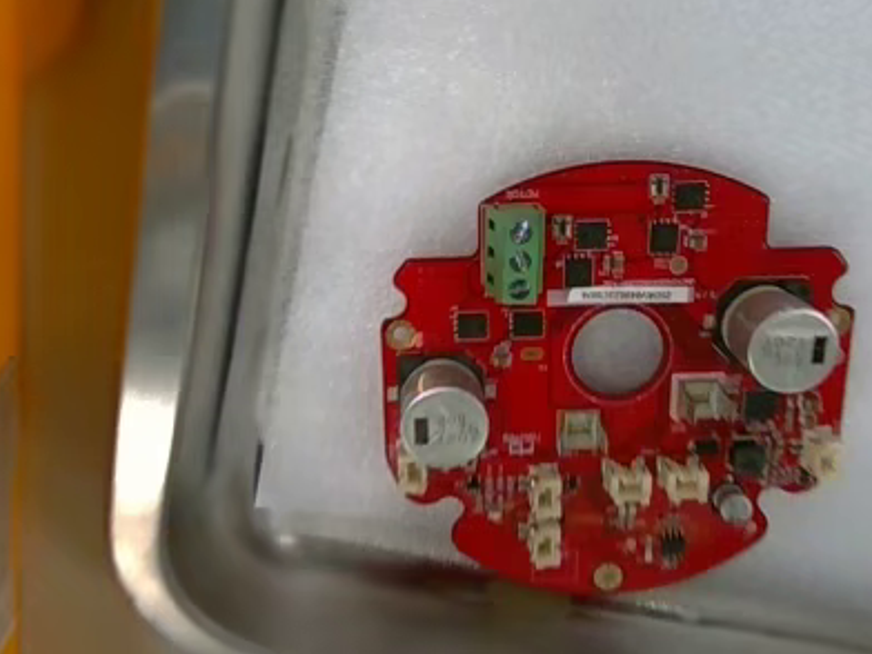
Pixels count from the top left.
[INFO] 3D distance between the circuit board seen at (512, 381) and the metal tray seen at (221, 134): 7.3 cm
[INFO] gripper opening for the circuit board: 9.1 cm
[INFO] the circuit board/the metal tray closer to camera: The metal tray
